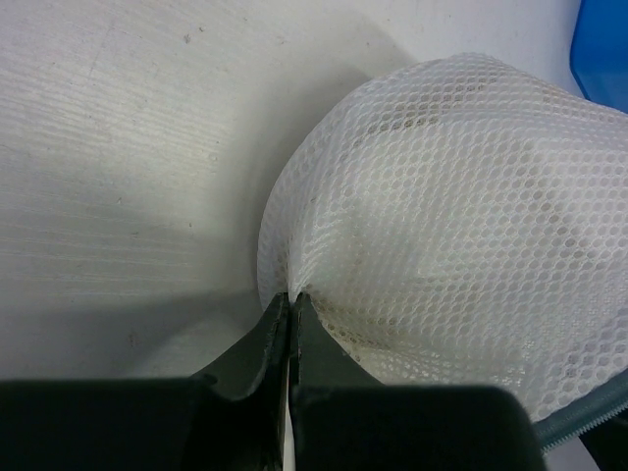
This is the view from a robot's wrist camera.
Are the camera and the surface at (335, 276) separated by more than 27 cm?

No

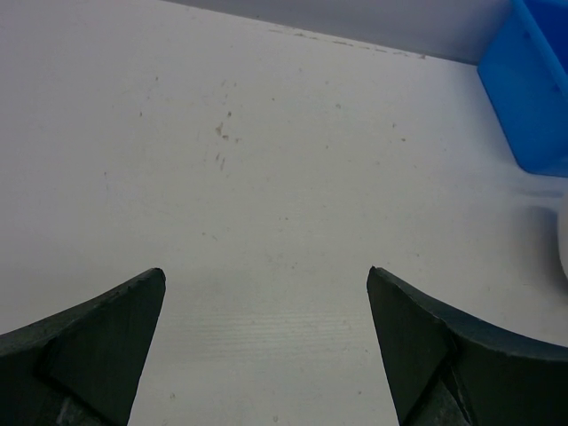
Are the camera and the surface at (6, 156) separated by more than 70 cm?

No

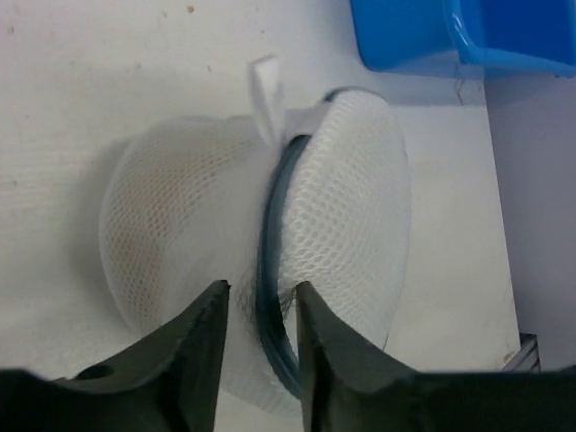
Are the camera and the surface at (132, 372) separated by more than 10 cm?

No

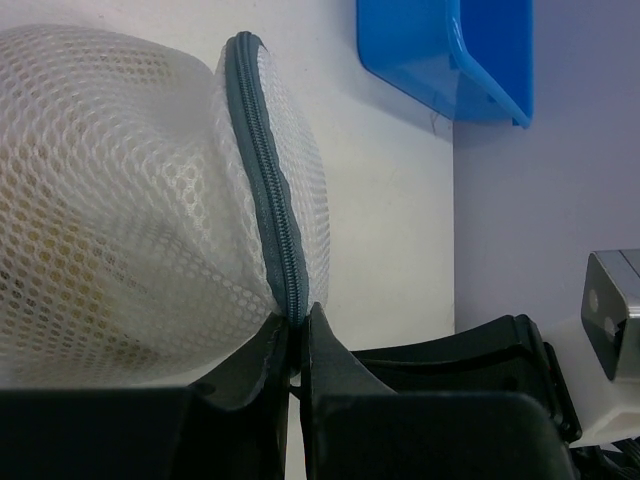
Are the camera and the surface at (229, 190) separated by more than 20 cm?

No

